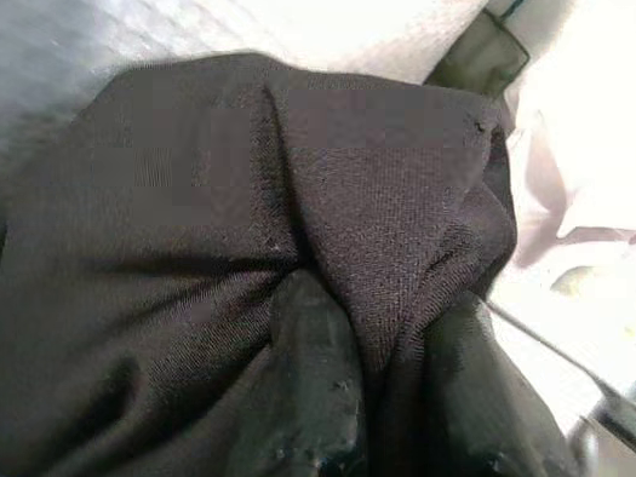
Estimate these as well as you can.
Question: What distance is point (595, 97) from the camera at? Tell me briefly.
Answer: Depth: 40.2 centimeters.

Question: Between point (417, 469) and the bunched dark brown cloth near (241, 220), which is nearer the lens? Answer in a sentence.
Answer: Point (417, 469) is in front.

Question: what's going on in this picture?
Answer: A close-up of two dark gripper fingers holding bunched dark cloth, with bright white material behind it.

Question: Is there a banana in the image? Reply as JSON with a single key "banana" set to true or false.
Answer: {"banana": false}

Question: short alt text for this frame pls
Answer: Gripper fingers pinching dark fabric

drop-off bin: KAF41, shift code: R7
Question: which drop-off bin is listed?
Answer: The drop-off bin is KAF41.

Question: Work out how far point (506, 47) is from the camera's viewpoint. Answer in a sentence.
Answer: It's about 45.8 centimeters away.

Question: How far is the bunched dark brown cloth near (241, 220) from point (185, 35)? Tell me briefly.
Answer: Just about 8.6 centimeters.

